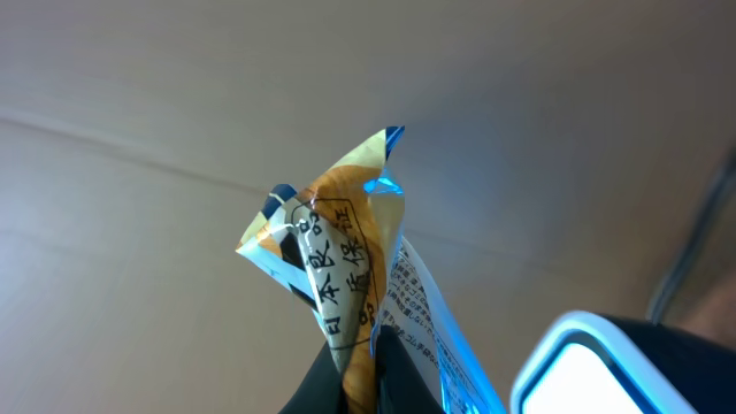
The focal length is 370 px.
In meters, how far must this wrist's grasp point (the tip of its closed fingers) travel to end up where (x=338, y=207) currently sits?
0.039

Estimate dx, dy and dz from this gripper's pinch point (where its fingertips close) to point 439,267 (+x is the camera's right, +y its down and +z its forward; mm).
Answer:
(46, 3, 135)

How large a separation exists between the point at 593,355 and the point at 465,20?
0.504ft

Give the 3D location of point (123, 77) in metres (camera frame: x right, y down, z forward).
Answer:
(-0.129, -0.069, 0.198)

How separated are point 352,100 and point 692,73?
149 millimetres

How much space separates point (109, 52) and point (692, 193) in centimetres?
30.4

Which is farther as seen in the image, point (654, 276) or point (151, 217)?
point (151, 217)

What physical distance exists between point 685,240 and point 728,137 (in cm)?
5.8

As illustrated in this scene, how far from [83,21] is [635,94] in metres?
0.267

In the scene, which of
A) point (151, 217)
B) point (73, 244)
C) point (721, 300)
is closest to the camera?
point (721, 300)

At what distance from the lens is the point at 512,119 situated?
0.178 m

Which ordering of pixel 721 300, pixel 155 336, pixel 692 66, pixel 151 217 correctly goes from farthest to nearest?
pixel 155 336 → pixel 151 217 → pixel 721 300 → pixel 692 66

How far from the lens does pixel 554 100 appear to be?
6.74 inches

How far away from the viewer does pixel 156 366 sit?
330mm

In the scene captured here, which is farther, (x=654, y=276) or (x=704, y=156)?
(x=654, y=276)

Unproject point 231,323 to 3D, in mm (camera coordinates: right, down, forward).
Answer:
(-102, 91, 286)

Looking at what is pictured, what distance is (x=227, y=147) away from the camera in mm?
210

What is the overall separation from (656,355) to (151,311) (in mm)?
321

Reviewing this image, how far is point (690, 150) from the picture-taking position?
0.173 metres

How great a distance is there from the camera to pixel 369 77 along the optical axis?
178 mm

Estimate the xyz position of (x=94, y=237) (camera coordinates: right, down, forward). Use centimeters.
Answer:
(-19.1, 2.2, 26.2)

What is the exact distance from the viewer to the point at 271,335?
286mm

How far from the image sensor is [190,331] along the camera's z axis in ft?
0.979

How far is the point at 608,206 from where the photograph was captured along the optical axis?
0.634ft

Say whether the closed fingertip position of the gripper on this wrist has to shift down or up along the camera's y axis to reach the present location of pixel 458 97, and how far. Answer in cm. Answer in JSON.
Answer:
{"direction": "up", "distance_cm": 8.6}

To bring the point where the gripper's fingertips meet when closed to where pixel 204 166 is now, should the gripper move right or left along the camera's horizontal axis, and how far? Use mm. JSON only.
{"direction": "left", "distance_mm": 94}
